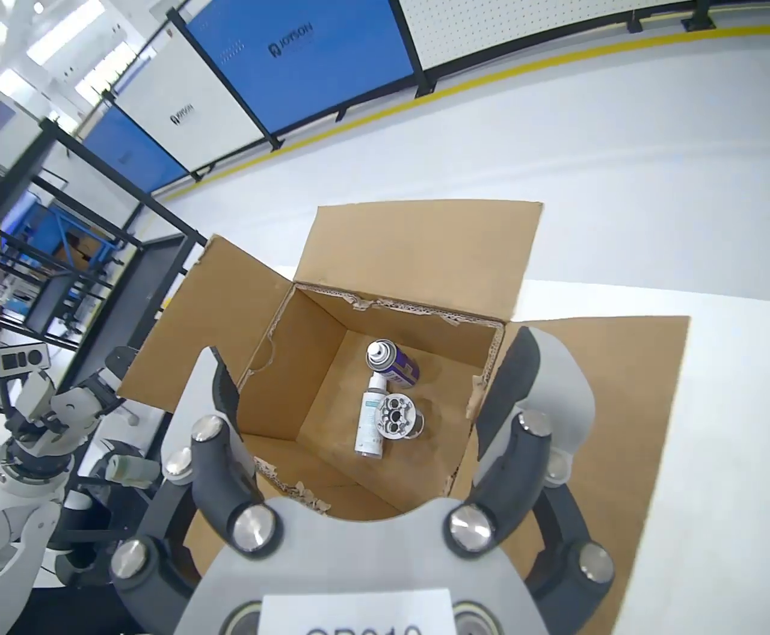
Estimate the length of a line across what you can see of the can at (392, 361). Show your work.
Physical size ≈ 4.1 cm
Edge pixels: (383, 376), (401, 350)
Apparent size = √((401 − 383)² + (376 − 350)²) = 32 px
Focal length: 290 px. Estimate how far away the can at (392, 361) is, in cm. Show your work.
Distance from the camera = focal length × physical size ÷ apparent size = 290 × 4.1 ÷ 32 = 37.2 cm
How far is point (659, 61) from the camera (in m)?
1.134
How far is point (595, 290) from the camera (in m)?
0.372
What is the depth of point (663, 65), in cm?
111.5
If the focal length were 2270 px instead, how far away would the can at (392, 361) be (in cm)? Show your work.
Distance from the camera = focal length × physical size ÷ apparent size = 2270 × 4.1 ÷ 32 = 290.8 cm
